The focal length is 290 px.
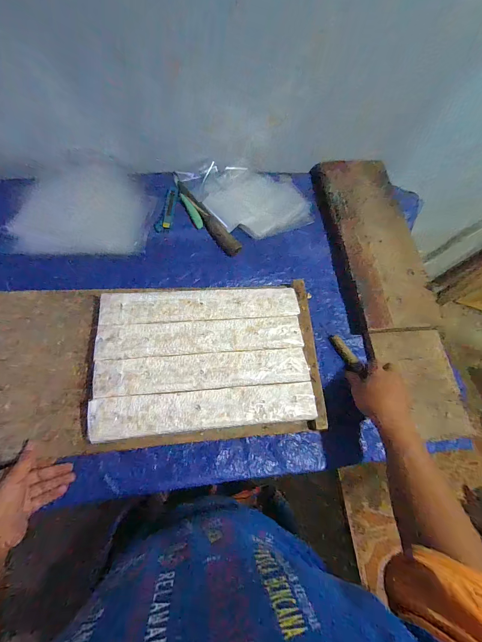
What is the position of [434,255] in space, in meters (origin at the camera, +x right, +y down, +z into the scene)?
(0.920, -0.314, 1.374)

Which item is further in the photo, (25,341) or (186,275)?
(186,275)

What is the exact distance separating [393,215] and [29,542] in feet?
3.126

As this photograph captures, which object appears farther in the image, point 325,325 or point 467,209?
point 467,209

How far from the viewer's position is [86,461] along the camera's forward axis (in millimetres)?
473

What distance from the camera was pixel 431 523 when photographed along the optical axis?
373 mm

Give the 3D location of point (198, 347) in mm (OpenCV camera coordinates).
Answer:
(-75, 48, 515)

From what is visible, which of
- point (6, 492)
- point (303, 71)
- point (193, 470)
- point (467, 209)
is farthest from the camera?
point (467, 209)

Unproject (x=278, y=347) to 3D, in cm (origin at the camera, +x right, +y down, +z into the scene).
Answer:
(6.9, 4.8, 53.4)

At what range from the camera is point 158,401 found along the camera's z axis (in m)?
0.471

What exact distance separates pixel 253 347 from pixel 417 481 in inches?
12.21

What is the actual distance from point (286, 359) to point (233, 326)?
11.6 cm

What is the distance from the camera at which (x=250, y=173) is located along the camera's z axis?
2.486ft

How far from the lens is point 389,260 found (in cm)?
65.4

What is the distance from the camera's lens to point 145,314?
527 mm

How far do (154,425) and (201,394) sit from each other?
8.7 centimetres

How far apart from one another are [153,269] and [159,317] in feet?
0.497

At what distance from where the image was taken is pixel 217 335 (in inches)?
20.74

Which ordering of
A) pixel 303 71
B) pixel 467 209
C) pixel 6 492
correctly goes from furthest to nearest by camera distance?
1. pixel 467 209
2. pixel 303 71
3. pixel 6 492

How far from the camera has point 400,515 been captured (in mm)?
404

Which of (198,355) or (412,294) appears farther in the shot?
(412,294)

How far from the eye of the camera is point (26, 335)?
514 mm

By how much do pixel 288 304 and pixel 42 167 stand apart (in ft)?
2.171
